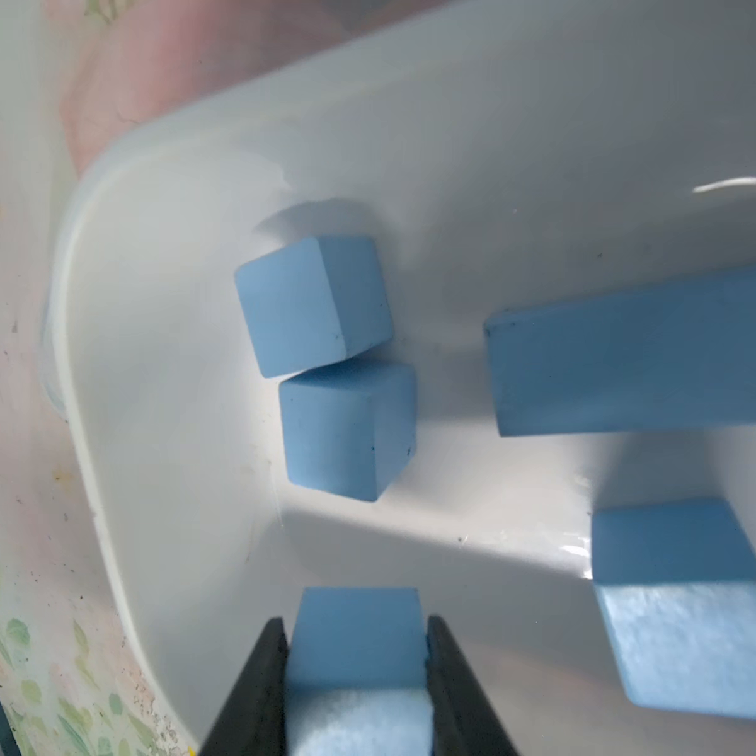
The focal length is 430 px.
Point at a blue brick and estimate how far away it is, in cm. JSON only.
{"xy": [313, 295], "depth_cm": 10.7}
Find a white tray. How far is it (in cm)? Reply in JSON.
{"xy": [527, 140], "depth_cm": 10.3}
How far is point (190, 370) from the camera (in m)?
0.13
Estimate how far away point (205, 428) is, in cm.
14.1
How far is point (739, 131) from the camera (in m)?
0.09
